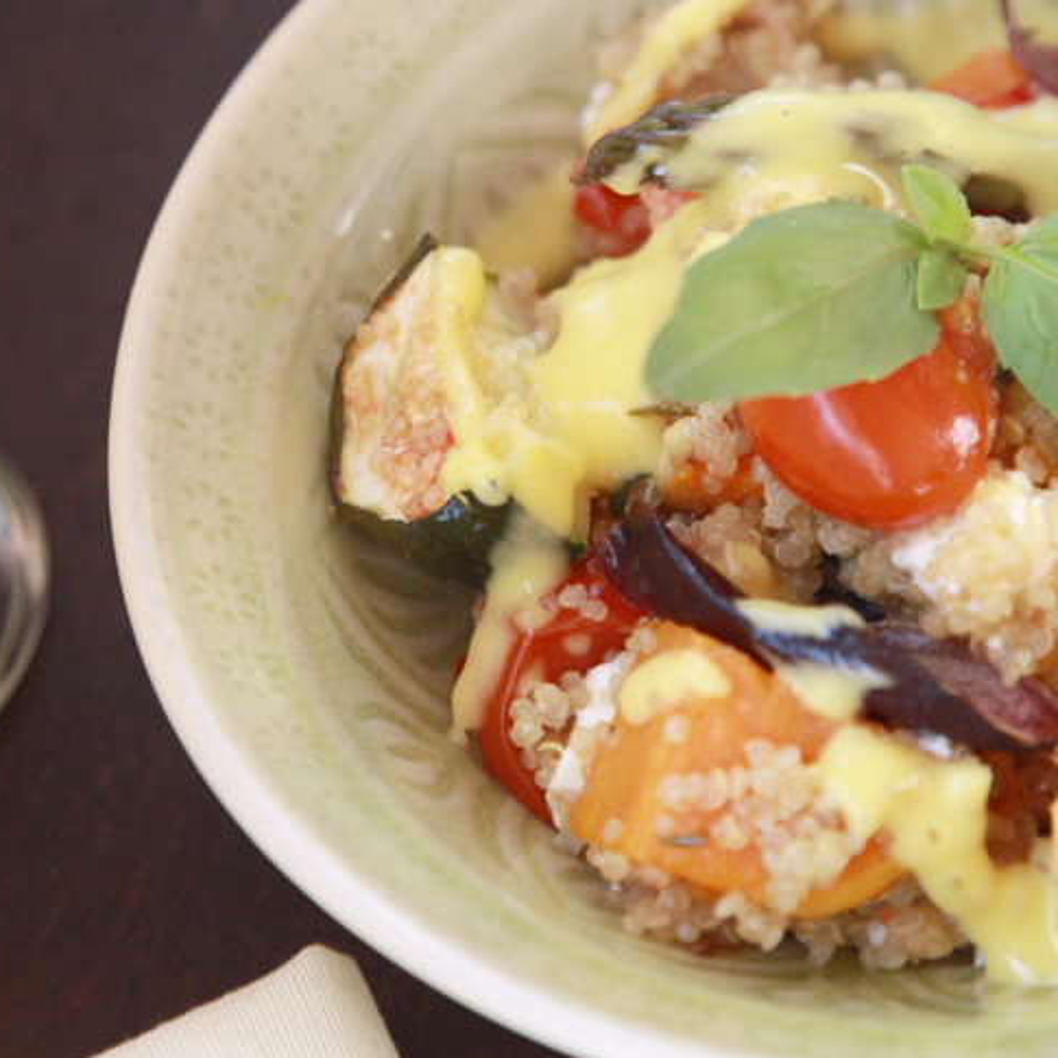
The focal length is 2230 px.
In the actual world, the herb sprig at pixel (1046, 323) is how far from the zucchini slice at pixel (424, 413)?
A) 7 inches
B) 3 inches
B
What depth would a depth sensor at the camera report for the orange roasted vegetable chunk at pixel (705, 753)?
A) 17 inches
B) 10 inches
B
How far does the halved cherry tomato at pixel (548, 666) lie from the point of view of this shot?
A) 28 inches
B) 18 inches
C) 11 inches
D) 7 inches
C
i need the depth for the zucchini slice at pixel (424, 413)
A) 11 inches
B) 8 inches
A
